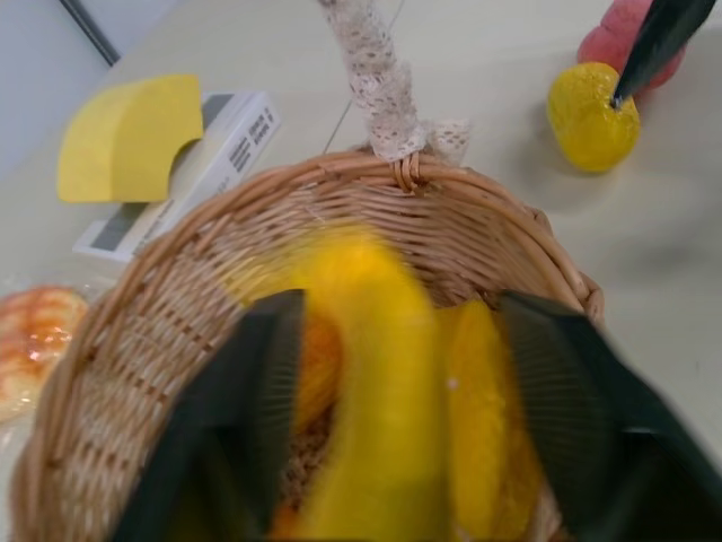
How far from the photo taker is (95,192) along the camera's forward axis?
0.973 feet

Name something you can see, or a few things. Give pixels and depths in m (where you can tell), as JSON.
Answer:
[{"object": "lemon", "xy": [592, 116], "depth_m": 0.247}, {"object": "mango", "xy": [480, 424], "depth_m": 0.112}, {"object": "orange", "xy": [318, 361]}]

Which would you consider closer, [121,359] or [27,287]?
[121,359]

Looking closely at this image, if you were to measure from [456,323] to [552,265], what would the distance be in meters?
0.03

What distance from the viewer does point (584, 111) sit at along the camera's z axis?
249 millimetres

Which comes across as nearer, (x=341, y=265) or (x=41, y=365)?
(x=341, y=265)

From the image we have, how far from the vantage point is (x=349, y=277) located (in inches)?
5.21

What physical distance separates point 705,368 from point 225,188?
324 mm

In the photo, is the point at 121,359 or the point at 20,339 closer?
the point at 121,359

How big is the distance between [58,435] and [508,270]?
0.18 metres

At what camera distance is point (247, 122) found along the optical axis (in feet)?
1.20

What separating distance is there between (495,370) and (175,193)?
28.6 cm

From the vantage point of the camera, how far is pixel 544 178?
277 mm

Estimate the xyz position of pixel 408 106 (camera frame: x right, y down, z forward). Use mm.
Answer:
(17, -61, 163)

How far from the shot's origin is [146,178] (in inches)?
12.33

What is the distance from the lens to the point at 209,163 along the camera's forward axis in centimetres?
34.2

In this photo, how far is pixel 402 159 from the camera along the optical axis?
17.2 cm

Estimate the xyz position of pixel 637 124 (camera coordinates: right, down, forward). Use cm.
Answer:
(15.7, -8.5, 25.1)
